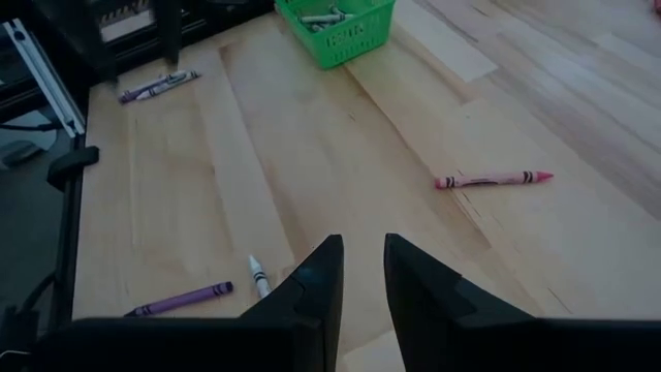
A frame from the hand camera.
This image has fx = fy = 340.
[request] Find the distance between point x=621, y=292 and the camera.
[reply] 0.216 m.
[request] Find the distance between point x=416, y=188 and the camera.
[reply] 0.291 m.
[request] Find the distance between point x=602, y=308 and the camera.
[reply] 0.213 m.
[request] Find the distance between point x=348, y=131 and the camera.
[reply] 0.344 m.
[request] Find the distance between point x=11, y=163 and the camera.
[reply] 1.834 m.
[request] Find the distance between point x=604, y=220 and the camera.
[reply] 0.245 m.
